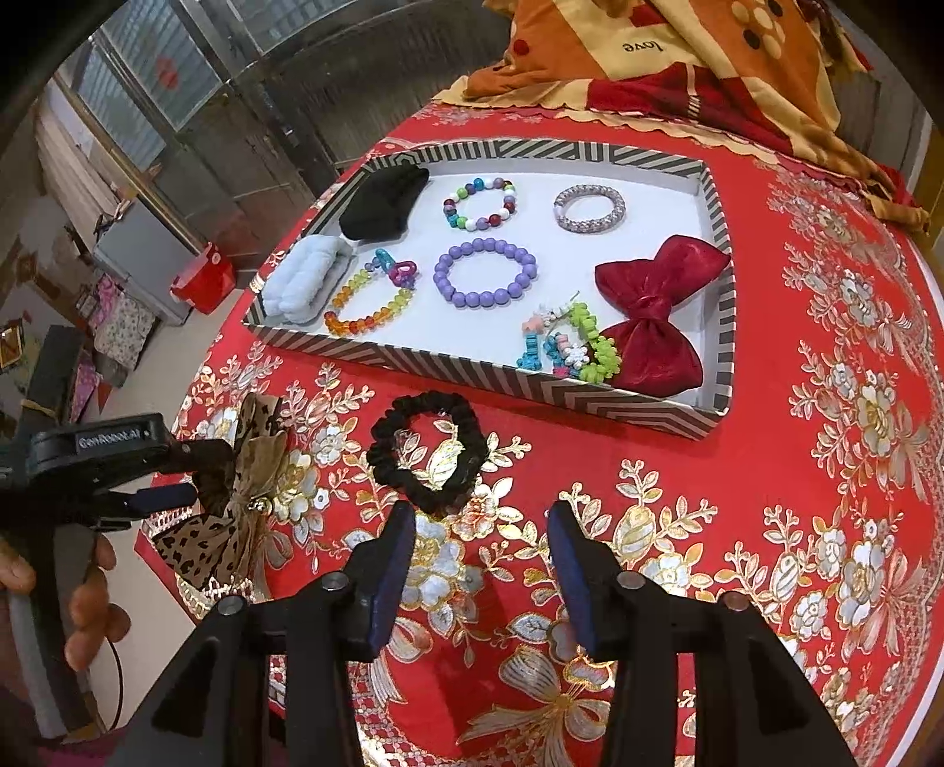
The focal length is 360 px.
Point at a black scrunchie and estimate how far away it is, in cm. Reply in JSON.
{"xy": [382, 456], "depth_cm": 19.7}
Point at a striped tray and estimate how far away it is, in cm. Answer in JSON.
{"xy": [693, 422], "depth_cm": 14.4}
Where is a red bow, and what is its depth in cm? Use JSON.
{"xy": [660, 360], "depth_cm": 15.8}
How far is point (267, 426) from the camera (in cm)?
21.3
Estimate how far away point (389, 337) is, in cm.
23.6
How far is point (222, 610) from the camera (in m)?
0.060
